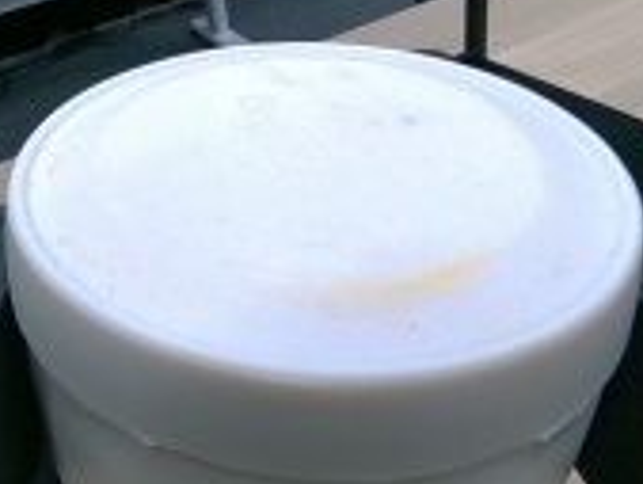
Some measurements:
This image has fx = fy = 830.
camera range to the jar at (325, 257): 3 in
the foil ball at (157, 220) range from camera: Not visible
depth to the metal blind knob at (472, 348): Metal blind knob not found
